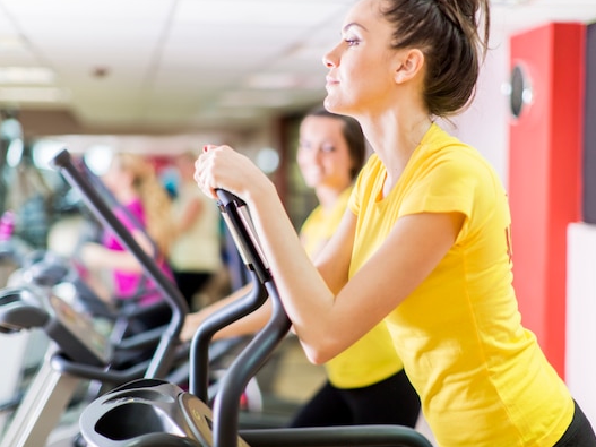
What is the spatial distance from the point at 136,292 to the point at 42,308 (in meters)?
1.84

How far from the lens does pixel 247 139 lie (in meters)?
14.1

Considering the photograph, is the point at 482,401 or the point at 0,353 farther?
the point at 0,353

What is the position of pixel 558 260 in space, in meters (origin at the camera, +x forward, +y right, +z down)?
(1.71, 0.56, 0.08)

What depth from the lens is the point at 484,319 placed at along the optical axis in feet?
4.02

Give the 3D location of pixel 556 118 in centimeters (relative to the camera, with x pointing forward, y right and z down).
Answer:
(171, 55, -23)

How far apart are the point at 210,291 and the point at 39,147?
5.97 feet

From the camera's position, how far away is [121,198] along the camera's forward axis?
4477 mm

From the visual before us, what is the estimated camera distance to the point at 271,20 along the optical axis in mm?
4057

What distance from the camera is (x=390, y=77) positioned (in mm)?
1252

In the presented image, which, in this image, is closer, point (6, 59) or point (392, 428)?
point (392, 428)

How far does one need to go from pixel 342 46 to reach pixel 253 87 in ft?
20.9

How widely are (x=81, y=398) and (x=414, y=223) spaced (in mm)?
3521

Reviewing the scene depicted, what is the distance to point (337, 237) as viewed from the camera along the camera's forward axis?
1434 millimetres

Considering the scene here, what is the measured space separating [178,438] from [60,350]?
137cm

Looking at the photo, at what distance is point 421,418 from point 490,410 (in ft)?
2.74

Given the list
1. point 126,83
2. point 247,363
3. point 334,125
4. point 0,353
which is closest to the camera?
point 247,363

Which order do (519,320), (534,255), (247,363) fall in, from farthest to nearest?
(534,255) → (519,320) → (247,363)

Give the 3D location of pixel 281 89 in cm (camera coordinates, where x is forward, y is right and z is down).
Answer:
(766, -16, -128)

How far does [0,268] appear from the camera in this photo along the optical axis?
352 cm

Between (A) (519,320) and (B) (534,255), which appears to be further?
(B) (534,255)

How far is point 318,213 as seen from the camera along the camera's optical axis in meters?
2.57

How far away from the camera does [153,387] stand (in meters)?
1.28
